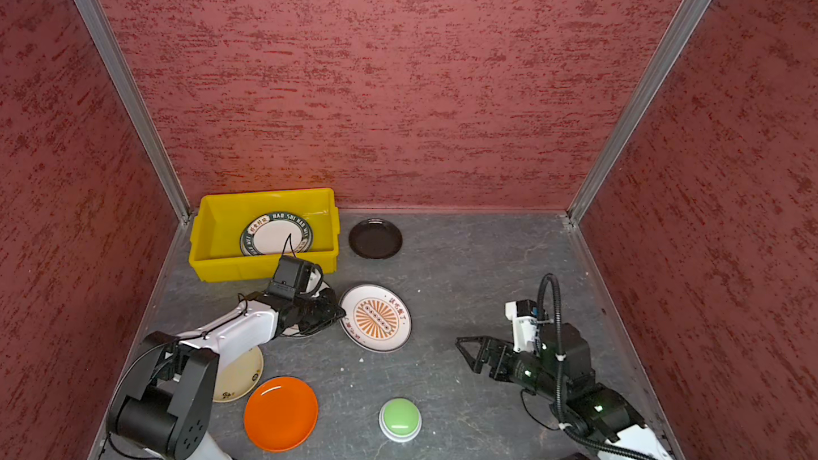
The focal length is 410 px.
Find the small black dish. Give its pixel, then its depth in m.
(374, 237), 1.167 m
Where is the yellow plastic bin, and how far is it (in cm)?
(217, 254), 113.0 cm
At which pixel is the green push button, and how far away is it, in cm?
(400, 420), 83.2 cm
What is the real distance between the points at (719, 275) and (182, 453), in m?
0.96
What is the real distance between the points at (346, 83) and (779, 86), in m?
0.79
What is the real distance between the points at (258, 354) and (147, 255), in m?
0.43
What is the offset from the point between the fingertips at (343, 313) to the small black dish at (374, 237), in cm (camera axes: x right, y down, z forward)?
7.6, -17.9, 24.1
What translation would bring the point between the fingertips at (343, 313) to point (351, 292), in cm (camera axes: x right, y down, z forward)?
1.7, -4.3, 3.9
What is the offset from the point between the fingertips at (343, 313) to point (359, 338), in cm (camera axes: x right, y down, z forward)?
3.7, 5.2, -2.0
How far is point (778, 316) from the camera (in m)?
0.67
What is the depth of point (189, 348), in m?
0.50
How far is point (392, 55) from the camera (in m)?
0.91
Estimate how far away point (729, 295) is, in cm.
75.6
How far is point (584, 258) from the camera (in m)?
1.21
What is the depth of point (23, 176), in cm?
68.2
